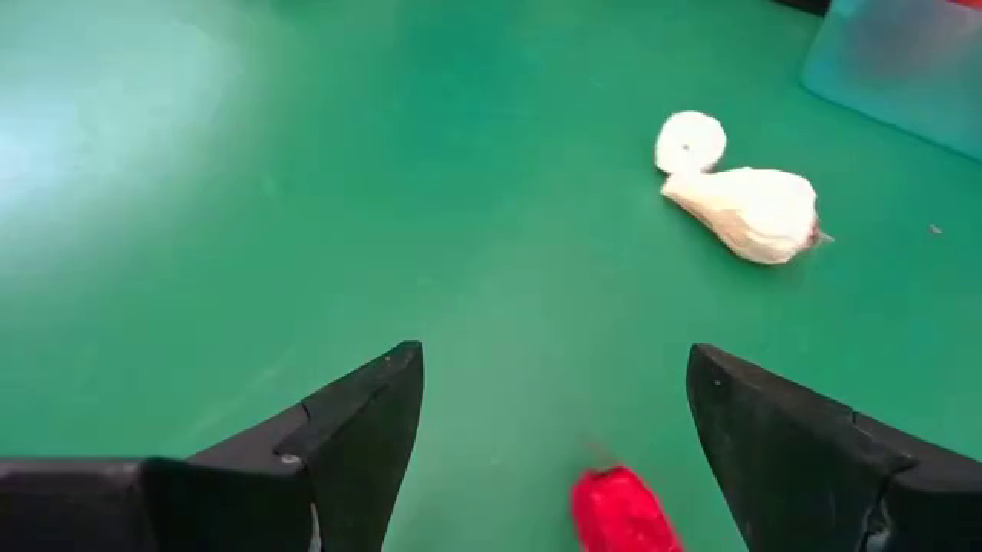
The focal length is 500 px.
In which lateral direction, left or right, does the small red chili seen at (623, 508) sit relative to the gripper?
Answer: right
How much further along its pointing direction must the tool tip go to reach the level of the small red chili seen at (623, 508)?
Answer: around 24mm
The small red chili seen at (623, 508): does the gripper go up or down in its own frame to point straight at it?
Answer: down
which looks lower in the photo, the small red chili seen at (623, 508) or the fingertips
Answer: the small red chili seen at (623, 508)
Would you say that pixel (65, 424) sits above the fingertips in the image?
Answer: no
